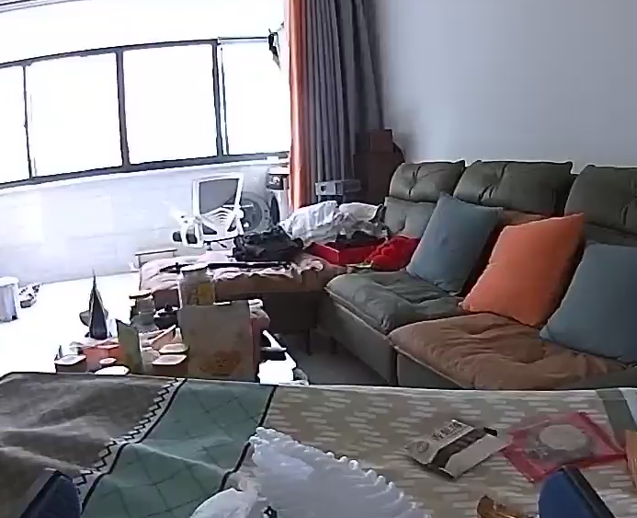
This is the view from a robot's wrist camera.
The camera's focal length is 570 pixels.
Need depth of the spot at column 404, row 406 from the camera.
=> 0.42 m.
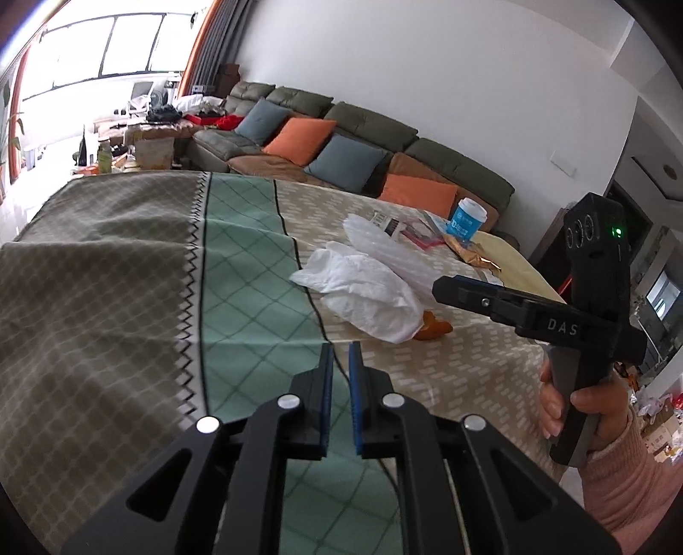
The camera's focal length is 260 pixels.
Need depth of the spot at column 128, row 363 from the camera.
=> 0.10 m.
